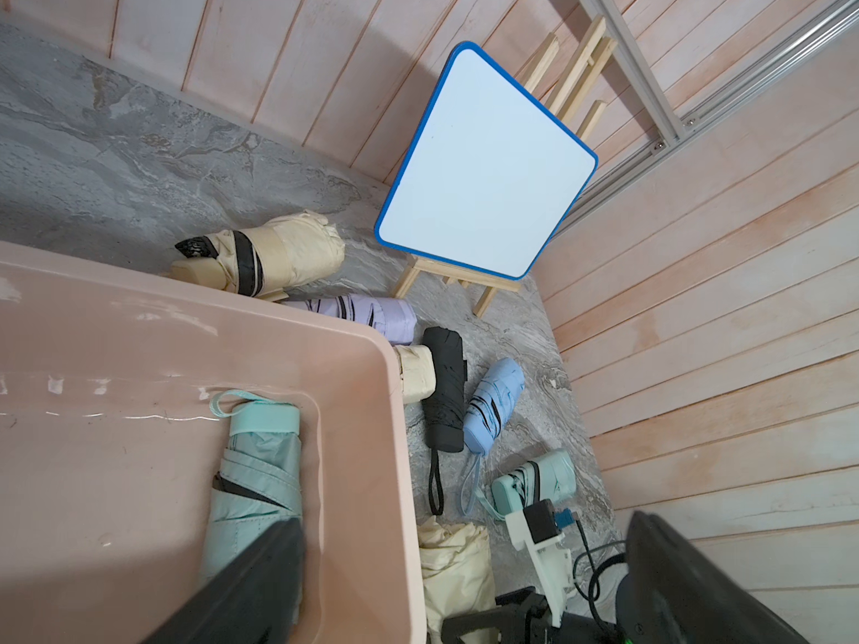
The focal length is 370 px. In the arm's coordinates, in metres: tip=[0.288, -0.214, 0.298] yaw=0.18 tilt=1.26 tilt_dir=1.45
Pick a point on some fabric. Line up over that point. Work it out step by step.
Fabric: pixel (454, 545)
Where the gripper would land: (192, 597)
Offset right in the picture ≈ 0.188 m
Offset up in the picture ≈ 0.043 m
Picture right, in the arm's axes = (cos(yaw), sin(yaw)) = (cos(0.18), sin(0.18)) = (0.984, 0.179)
Picture up, in the arm's axes = (-sin(yaw), cos(yaw)) = (-0.179, 0.984)
Move = offset right × picture right + offset up × picture up = 0.188 × (0.984, 0.179) + 0.043 × (-0.179, 0.984) = (0.177, 0.076) m
Goal = tip + move = (0.288, -0.214) + (0.177, 0.076) = (0.465, -0.138) m
Length of the move = √(0.177² + 0.076²) = 0.193 m
Lined up before the move (within 0.02 m)? 0.193 ≥ 0.02, so no
